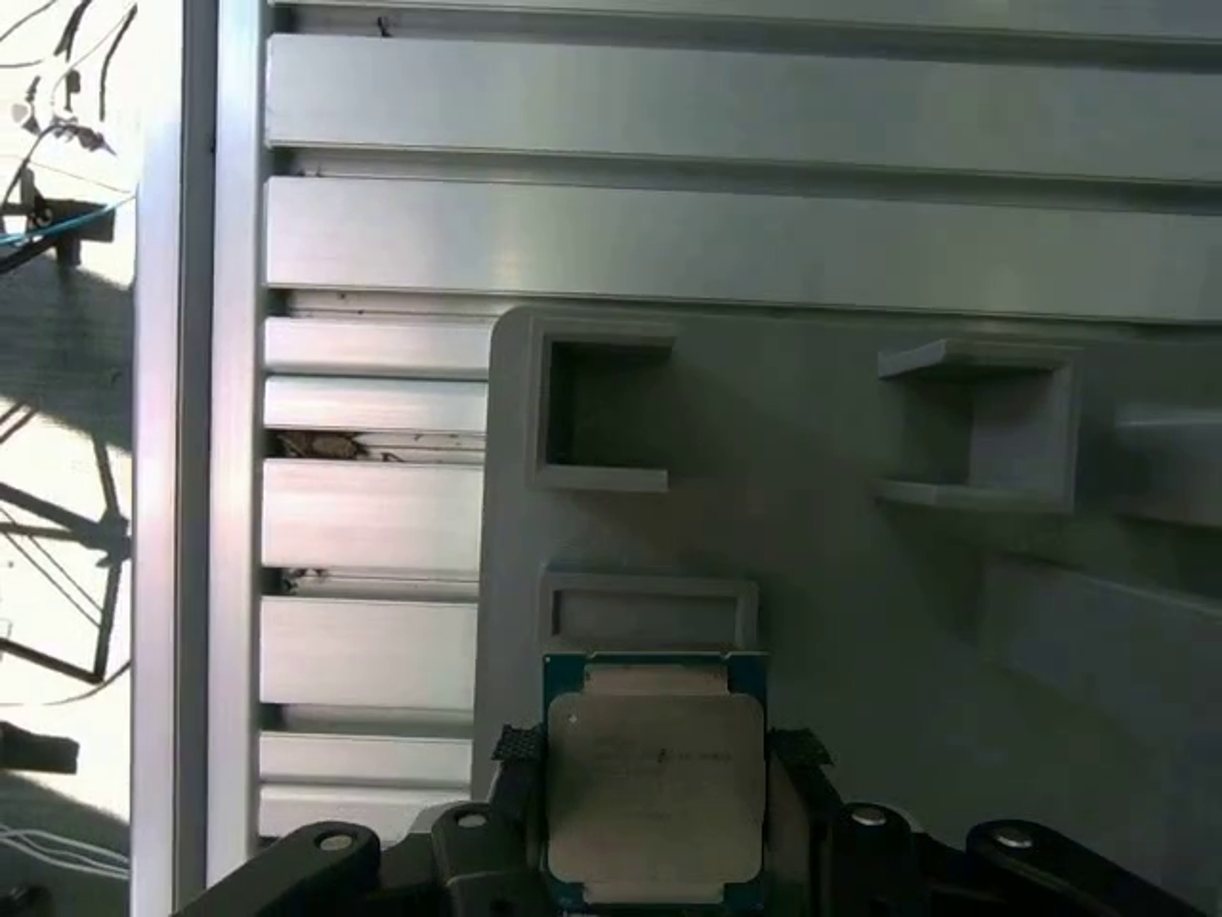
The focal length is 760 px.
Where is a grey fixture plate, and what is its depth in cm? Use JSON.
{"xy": [860, 572], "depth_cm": 21.1}
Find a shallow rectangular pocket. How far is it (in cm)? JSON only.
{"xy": [646, 612], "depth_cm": 19.9}
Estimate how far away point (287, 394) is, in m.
0.214
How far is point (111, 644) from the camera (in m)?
1.048
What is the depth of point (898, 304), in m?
0.215
